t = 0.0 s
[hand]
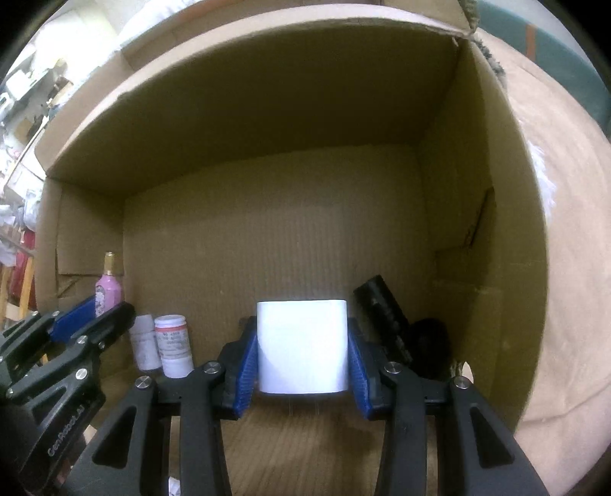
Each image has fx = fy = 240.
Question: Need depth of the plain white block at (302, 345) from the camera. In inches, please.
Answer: About 3.8in.

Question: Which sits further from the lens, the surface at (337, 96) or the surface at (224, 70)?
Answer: The surface at (337, 96).

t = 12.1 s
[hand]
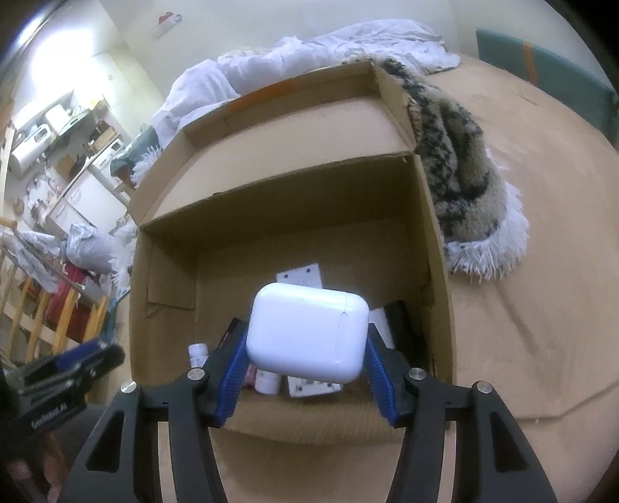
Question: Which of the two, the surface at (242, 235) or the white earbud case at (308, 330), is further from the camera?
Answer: The surface at (242, 235).

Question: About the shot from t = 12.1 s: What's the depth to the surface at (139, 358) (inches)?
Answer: About 7.6in.

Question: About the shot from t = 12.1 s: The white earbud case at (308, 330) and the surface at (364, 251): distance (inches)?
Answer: About 6.2in.

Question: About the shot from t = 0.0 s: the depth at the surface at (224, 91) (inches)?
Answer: About 3.3in.

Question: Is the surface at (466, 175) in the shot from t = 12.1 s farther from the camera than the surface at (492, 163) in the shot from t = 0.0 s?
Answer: Yes.

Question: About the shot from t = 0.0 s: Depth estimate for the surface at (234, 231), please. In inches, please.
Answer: About 6.4in.

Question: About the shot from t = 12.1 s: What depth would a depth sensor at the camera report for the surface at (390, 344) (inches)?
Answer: About 7.4in.

